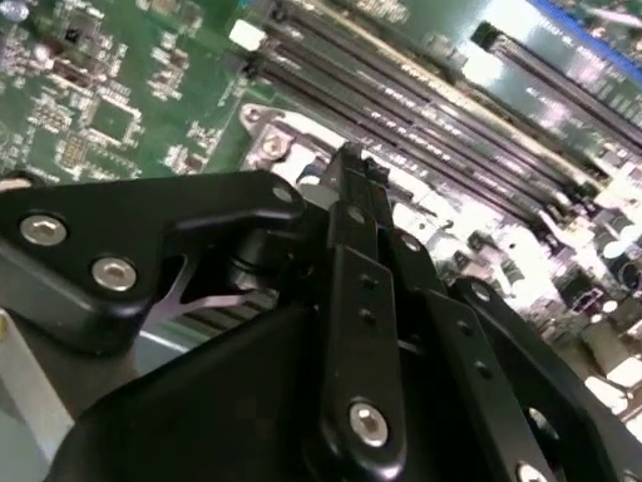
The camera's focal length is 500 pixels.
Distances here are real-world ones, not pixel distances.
est. distance the spot at (434, 274) to the spot at (615, 461): 49 mm
depth at the spot at (77, 249): 72 mm
the spot at (434, 274) depth (from camera): 117 mm
the spot at (174, 122) depth estimate: 187 mm
